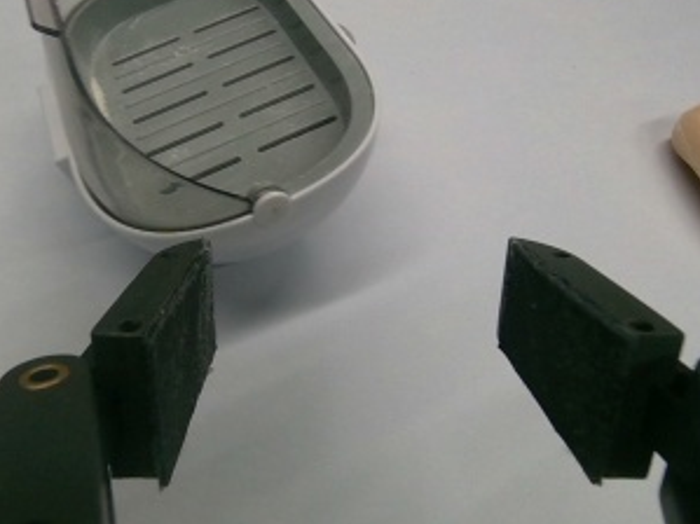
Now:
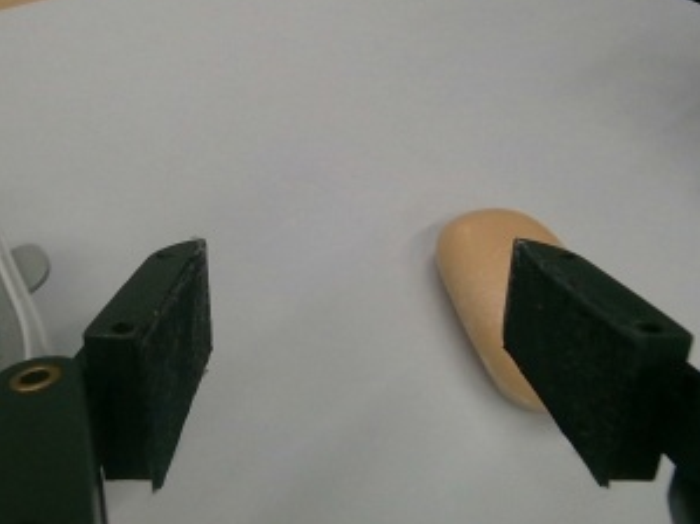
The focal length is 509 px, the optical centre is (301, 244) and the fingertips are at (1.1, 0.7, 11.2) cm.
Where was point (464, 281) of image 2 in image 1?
out of view
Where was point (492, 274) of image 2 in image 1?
out of view
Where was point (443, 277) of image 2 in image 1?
[686, 154]
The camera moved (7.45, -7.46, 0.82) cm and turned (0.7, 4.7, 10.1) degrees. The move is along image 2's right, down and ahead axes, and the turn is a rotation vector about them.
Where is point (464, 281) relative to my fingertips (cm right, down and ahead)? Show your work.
Match in image 1: out of view, so can't triangulate
Estimated depth: about 20.5 cm
Right of the camera = (x - centre x) * depth / focal length = (464 - 301) * 20.5 / 509 = 6.6 cm
Down from the camera = (y - centre y) * depth / focal length = (281 - 244) * 20.5 / 509 = 1.5 cm
Offset = (right, down, depth) - fingertips = (6.6, 1.5, 20.5) - (1.1, 0.7, 11.2) = (5.5, 0.8, 9.3) cm
Is that point where the fingertips would close? no
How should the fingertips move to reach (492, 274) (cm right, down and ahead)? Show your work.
Match in image 1: out of view, so can't triangulate
Estimated depth: about 20.4 cm
Right of the camera = (x - centre x) * depth / focal length = (492 - 301) * 20.4 / 509 = 7.7 cm
Down from the camera = (y - centre y) * depth / focal length = (274 - 244) * 20.4 / 509 = 1.2 cm
Offset = (right, down, depth) - fingertips = (7.7, 1.2, 20.4) - (1.1, 0.7, 11.2) = (6.6, 0.5, 9.2) cm
Is that point where the fingertips would close? no
